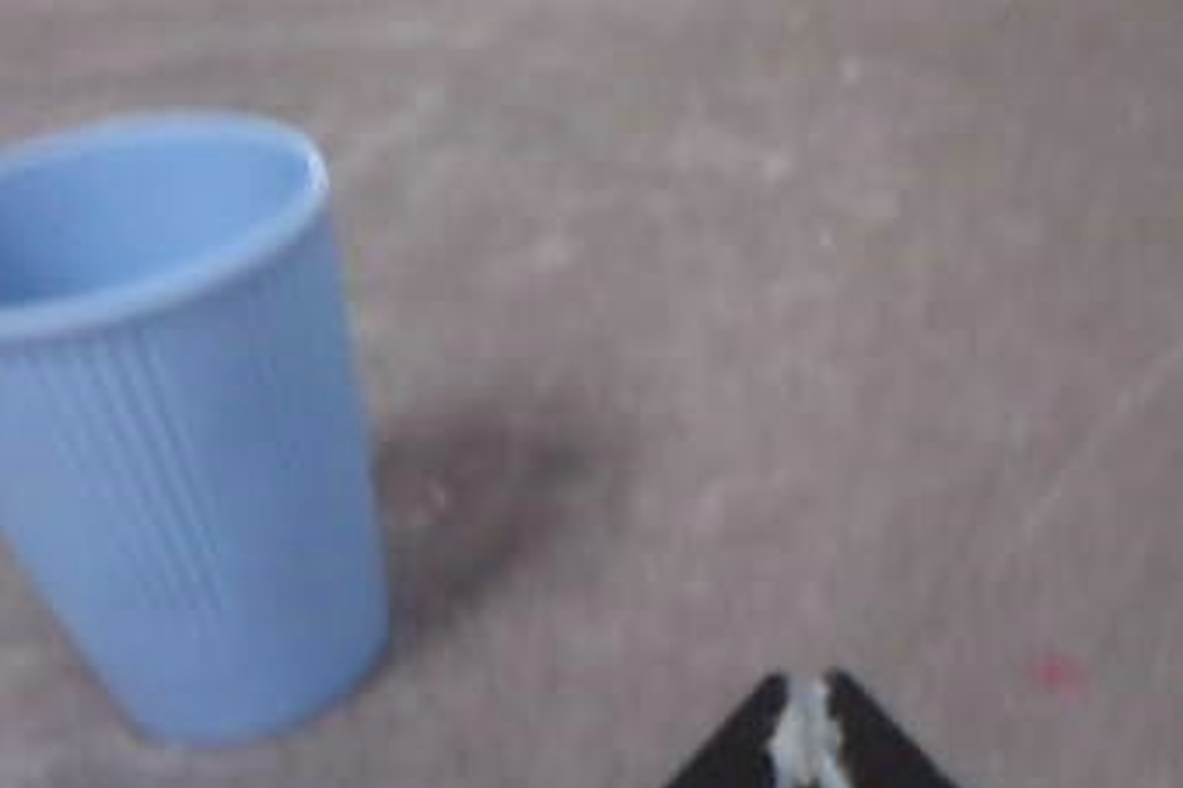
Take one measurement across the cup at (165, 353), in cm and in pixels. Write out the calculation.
True size ≈ 12.2 cm
Edge pixels: (27, 141), (369, 666)
Size in the image = √((369 - 27)² + (666 - 141)²) = 627 px
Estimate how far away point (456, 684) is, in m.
0.32
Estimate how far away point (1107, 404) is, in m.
0.38
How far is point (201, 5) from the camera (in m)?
0.73
